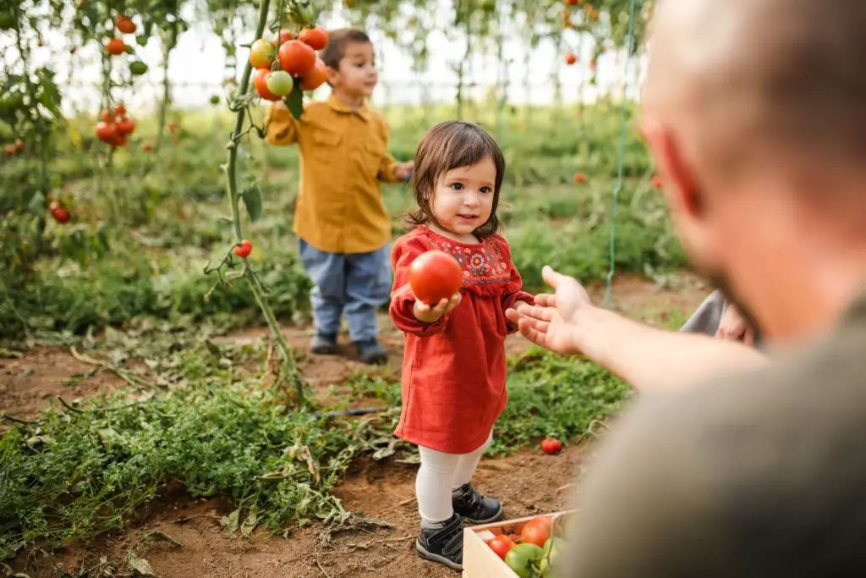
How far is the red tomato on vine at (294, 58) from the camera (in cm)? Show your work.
Edge pixels: (277, 57), (316, 57)
Actual size ≈ 13.2 cm
Size in pixels = 316 - 277 = 39 px
Focal length ≈ 790 px
Distance from the camera = focal length · actual size / size in pixels = 790 · 13.2 / 39 = 267.4 cm
